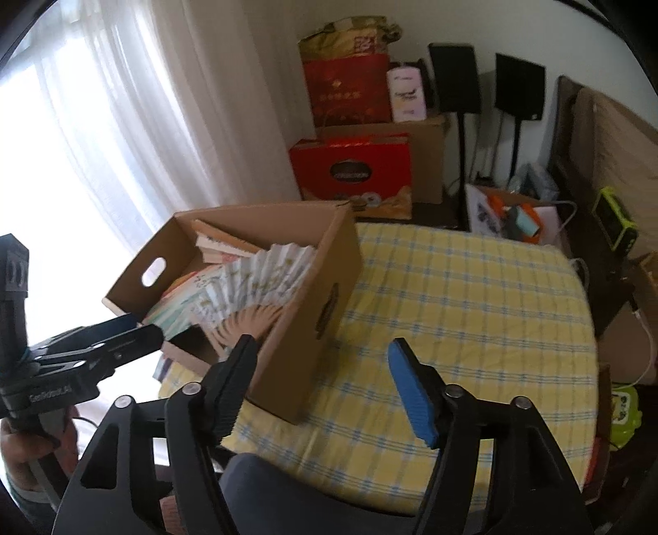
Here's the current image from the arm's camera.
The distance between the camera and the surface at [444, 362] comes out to 24.6cm.
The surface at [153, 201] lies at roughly 40.6cm from the camera.
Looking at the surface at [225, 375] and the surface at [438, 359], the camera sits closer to the surface at [225, 375].
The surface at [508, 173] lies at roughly 82.8cm from the camera.
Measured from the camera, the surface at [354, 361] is 27.5cm away.
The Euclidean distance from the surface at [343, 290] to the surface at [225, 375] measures 23.2cm.
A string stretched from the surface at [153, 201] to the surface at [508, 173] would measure 126.0cm.
